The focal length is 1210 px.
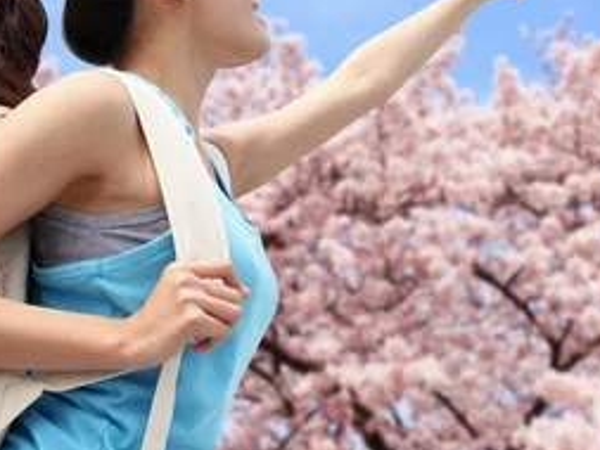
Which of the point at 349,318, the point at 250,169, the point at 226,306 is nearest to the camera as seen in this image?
the point at 226,306

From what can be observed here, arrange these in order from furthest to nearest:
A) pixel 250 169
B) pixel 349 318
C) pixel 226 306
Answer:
pixel 349 318 → pixel 250 169 → pixel 226 306

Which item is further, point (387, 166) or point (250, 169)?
point (387, 166)

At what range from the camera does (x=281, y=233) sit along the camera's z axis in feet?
36.1

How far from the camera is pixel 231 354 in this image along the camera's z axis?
1.53 meters

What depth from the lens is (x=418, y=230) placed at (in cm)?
1094

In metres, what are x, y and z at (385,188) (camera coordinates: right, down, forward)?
(0.81, -0.35, 11.42)

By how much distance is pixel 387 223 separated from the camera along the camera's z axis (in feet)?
35.8

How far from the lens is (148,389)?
4.73 ft

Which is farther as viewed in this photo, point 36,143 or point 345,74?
point 345,74

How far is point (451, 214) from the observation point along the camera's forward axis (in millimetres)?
10881

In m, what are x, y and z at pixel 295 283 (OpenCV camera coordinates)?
(-0.04, 0.52, 11.01)

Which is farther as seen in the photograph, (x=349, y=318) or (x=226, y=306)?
(x=349, y=318)

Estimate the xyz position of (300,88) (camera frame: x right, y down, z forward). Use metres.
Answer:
(0.00, -1.47, 12.99)

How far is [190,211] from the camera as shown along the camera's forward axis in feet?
4.77

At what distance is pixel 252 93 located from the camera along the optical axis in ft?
42.2

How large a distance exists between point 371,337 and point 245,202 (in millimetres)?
1616

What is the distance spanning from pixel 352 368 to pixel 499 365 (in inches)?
82.4

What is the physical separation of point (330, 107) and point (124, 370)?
2.49 ft

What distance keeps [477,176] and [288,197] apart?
1892 millimetres

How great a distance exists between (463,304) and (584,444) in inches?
188

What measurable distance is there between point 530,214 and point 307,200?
8.33 feet

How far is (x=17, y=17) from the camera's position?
165 centimetres
